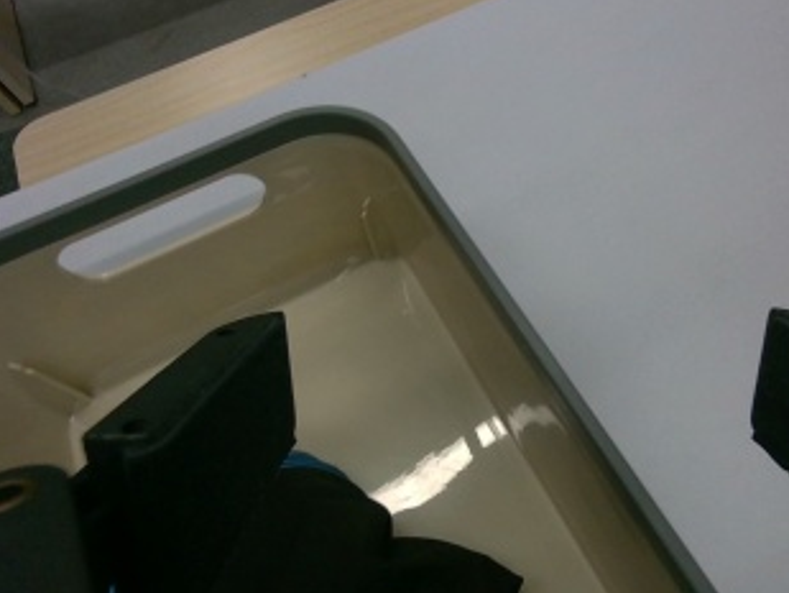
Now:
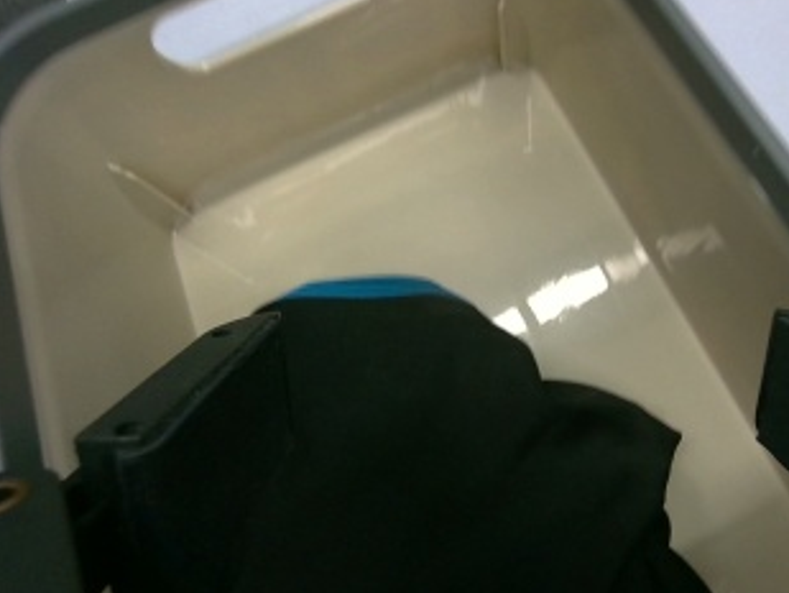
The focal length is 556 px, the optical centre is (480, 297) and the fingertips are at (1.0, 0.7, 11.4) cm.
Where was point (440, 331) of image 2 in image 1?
[295, 499]
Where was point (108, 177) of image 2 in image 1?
[8, 375]
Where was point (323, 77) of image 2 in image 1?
[215, 275]
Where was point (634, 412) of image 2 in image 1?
[475, 563]
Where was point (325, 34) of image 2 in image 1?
[215, 242]
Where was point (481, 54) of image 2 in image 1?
[355, 248]
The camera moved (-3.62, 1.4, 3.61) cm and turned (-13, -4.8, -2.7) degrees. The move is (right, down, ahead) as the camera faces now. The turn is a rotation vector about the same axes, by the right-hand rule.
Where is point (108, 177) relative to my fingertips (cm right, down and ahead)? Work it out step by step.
In image 1: (8, 375)
Lens distortion: small
With the camera's turn undone = (8, 375) rotated by (13, 4.8, 2.7) degrees = (84, 227)
Disparity in y = 227 - 177 = 50 px
Pixels from centre = 227 - 297 = -70 px
Depth = (focal length · move down - pixels from centre · move ahead) / disparity = (556 · 1.4 - (-70) · 3.61) / 50 = (778.4 - (-252.7)) / 50 = 1031.1 / 50 = 20.6 cm
Right of the camera = (x - centre x) · depth / focal length = (108 - 480) · 20.6 / 556 = -13.8 cm
Down from the camera = (y - centre y) · depth / focal length = (177 - 297) · 20.6 / 556 = -4.4 cm
Offset = (right, down, depth) - fingertips = (-13.8, -4.4, 20.6) - (1.0, 0.7, 11.4) = (-14.8, -5.1, 9.2) cm
Would closing now pinch that exact spot? no
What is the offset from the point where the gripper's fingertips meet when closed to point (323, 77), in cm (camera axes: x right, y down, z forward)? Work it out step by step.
In image 1: (215, 275)
Lens distortion: small
With the camera's turn undone = (215, 275) rotated by (13, 4.8, 2.7) degrees = (266, 137)
Disparity in y = 137 - 77 = 60 px
Pixels from centre = 137 - 297 = -160 px
Depth = (focal length · move down - pixels from centre · move ahead) / disparity = (556 · 1.4 - (-160) · 3.61) / 60 = (778.4 - (-577.6)) / 60 = 1356 / 60 = 22.6 cm
Right of the camera = (x - centre x) · depth / focal length = (323 - 480) · 22.6 / 556 = -6.4 cm
Down from the camera = (y - centre y) · depth / focal length = (77 - 297) · 22.6 / 556 = -8.9 cm
Offset = (right, down, depth) - fingertips = (-6.4, -8.9, 22.6) - (1.0, 0.7, 11.4) = (-7.4, -9.6, 11.2) cm
Would closing now pinch that exact spot? no
